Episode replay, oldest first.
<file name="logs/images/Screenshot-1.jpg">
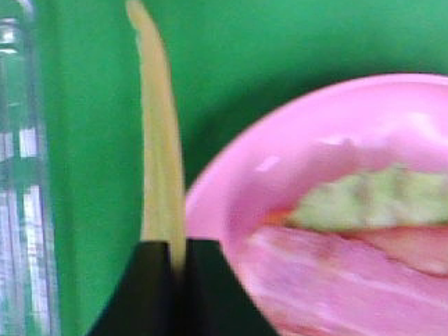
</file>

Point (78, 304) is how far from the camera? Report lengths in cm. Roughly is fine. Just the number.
29
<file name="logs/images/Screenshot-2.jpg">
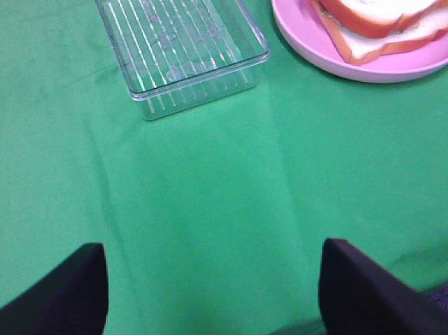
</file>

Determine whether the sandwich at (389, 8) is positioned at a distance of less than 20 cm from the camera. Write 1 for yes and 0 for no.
0
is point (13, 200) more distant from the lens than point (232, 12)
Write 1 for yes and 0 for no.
0
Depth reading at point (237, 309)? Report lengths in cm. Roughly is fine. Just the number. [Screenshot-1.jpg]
9
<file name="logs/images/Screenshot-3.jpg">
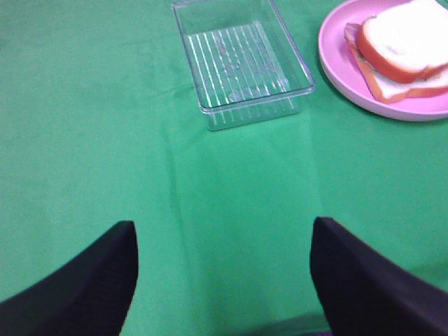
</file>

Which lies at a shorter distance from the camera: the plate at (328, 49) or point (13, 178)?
point (13, 178)
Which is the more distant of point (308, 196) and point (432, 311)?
point (308, 196)
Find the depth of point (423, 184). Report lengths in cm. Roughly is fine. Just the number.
38
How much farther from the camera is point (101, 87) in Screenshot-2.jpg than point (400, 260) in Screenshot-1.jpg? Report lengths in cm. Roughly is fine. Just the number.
13
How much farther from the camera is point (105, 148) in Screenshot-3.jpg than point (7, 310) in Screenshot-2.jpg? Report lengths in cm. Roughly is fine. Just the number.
33
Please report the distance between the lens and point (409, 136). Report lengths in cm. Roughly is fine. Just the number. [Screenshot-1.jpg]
31
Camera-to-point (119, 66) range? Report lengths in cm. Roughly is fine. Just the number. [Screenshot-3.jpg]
48
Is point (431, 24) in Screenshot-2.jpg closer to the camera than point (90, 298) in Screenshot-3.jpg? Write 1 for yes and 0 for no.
0
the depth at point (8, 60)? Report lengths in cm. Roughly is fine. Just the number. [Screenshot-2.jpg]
43
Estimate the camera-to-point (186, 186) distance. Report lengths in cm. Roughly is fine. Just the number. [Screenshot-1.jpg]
30
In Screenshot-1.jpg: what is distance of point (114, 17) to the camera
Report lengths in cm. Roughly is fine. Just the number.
28
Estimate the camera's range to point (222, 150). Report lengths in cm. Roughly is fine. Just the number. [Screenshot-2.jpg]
39
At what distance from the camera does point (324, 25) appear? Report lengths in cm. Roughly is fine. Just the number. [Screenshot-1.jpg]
30
